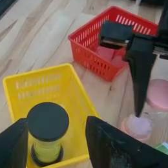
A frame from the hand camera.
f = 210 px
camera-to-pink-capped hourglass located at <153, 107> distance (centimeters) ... 27.4
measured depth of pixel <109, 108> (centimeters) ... 36.8
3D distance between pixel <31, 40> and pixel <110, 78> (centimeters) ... 19.5
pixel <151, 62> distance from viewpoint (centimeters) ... 24.9
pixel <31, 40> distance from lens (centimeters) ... 45.5
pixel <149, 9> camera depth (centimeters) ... 58.1
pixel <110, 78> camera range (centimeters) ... 39.1
